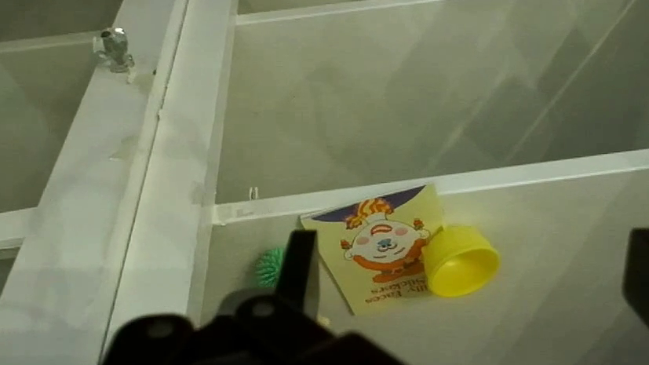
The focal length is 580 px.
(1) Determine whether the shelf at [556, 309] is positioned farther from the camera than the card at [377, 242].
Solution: yes
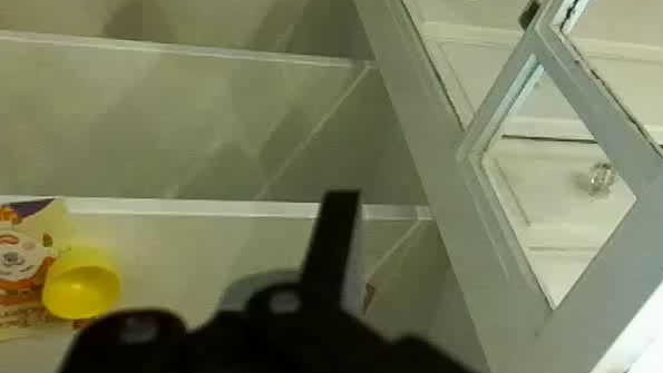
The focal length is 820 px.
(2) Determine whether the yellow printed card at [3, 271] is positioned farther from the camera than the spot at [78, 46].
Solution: no
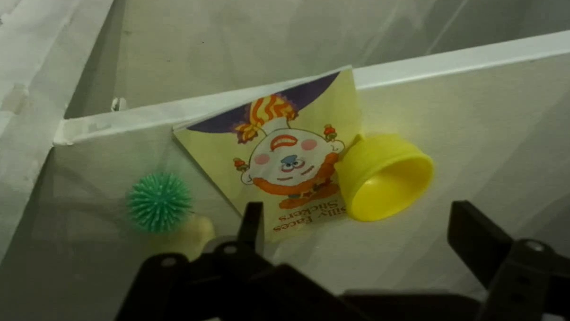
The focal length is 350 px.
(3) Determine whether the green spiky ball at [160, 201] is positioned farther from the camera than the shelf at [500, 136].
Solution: no
